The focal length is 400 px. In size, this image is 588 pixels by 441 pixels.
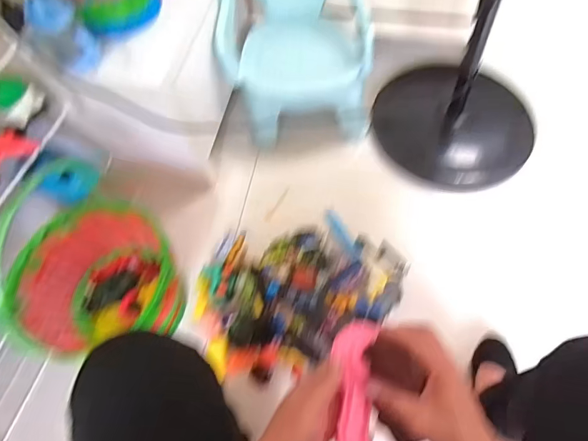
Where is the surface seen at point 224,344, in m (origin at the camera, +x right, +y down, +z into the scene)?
(-0.141, 0.261, 0.886)

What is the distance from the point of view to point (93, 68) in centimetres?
76.6

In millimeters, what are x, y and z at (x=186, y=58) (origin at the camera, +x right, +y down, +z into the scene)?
(-214, -329, 833)

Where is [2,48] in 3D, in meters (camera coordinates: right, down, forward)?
(-0.467, -0.279, 0.695)

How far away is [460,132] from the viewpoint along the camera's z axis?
1075 millimetres

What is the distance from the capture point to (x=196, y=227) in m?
1.020

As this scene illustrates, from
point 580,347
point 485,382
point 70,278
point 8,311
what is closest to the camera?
point 580,347

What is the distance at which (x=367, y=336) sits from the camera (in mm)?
400

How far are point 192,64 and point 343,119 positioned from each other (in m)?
0.387

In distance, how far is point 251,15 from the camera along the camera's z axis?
1154 millimetres

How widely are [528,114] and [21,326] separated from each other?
1.268 metres

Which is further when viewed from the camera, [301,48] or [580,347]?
[301,48]

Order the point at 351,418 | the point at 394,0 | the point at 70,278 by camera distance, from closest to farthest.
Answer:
the point at 351,418 → the point at 70,278 → the point at 394,0

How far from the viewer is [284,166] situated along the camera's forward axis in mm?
1084

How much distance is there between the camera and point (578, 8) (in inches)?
49.32

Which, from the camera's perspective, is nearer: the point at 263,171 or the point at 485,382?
the point at 485,382

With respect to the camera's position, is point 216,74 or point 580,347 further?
point 216,74

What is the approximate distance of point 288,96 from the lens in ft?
3.370

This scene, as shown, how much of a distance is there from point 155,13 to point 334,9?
45.1 centimetres

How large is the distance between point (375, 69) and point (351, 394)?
3.177 feet

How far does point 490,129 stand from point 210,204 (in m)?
0.770

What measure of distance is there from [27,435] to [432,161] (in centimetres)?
109.2

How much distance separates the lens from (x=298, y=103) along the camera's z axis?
103.2 centimetres
